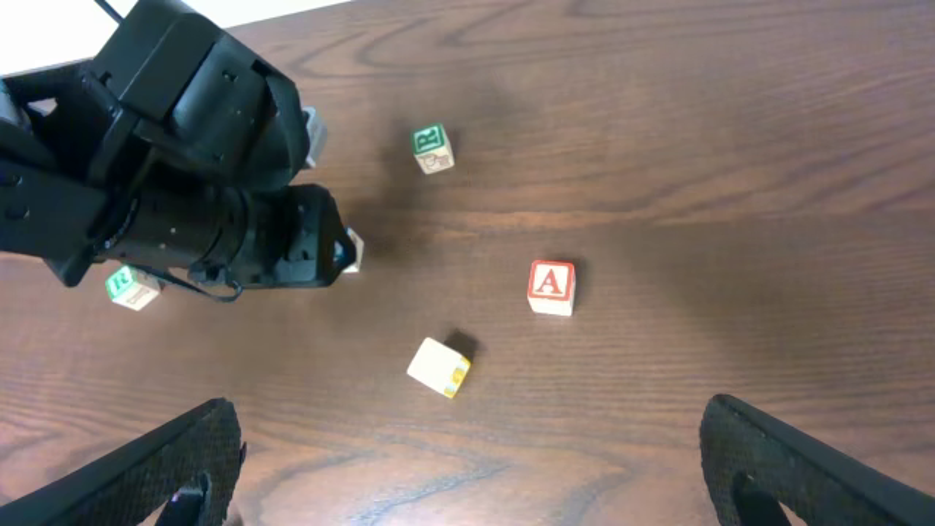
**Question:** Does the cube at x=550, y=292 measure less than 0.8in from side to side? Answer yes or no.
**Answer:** no

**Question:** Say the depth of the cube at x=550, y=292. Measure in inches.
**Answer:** 13.3in

